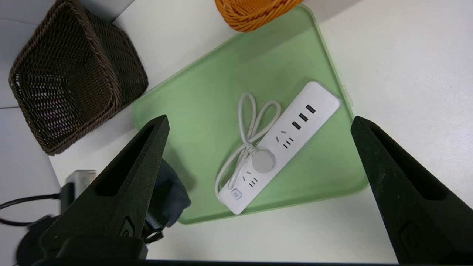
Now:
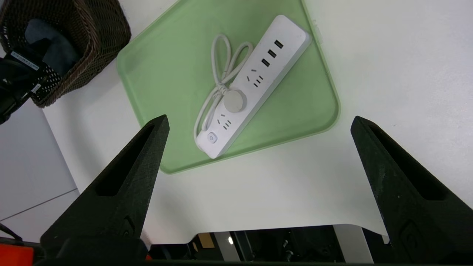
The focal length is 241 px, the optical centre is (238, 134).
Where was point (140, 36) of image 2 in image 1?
[159, 87]
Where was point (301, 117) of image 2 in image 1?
[330, 177]
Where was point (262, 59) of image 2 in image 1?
[293, 121]
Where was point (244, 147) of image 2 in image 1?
[268, 202]
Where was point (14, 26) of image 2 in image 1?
[28, 73]
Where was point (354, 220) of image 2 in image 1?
out of view
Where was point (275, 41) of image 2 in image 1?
[307, 106]
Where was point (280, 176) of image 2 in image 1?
[307, 233]
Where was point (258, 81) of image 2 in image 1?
[288, 142]
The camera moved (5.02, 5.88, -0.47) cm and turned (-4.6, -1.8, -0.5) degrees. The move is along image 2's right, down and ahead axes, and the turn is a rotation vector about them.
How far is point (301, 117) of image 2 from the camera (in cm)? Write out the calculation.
In image 1: (330, 177)
Lens distortion: small
Without the rotation = (330, 177) rotated by (4.6, 1.8, 0.5) degrees = (337, 159)
Parallax in y = 159 - 117 = 42 px
Pixels from centre = 159 - 134 = 25 px
Depth = (focal length * move down - pixels from centre * move ahead) / parallax = (241 * 5.88 - 25 * (-0.47)) / 42 = (1417.08 - (-11.75)) / 42 = 1428.83 / 42 = 34.0 cm
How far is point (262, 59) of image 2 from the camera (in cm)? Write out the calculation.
In image 1: (293, 121)
Lens distortion: small
Without the rotation = (293, 121) rotated by (4.6, 1.8, 0.5) degrees = (302, 102)
Parallax in y = 102 - 59 = 43 px
Pixels from centre = 102 - 134 = -32 px
Depth = (focal length * move down - pixels from centre * move ahead) / parallax = (241 * 5.88 - (-32) * (-0.47)) / 43 = (1417.08 - 15.04) / 43 = 1402.04 / 43 = 32.6 cm
